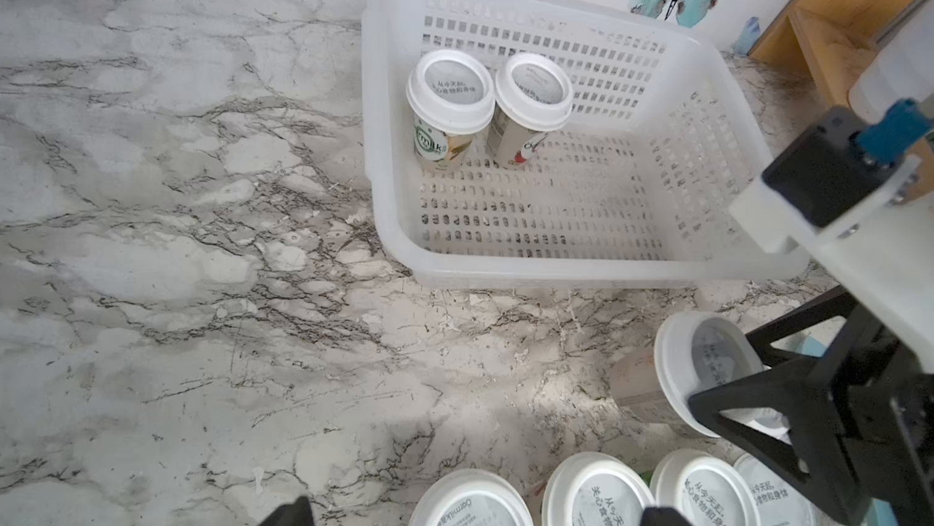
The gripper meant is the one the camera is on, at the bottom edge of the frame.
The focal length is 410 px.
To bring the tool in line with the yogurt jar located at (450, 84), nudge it left.
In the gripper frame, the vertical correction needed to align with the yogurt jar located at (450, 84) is 0.076 meters up.
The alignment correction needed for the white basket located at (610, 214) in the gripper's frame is 0.143 meters to the right and 0.041 meters down.
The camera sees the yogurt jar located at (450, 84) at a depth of 0.339 meters.
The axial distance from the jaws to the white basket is 0.356 meters.
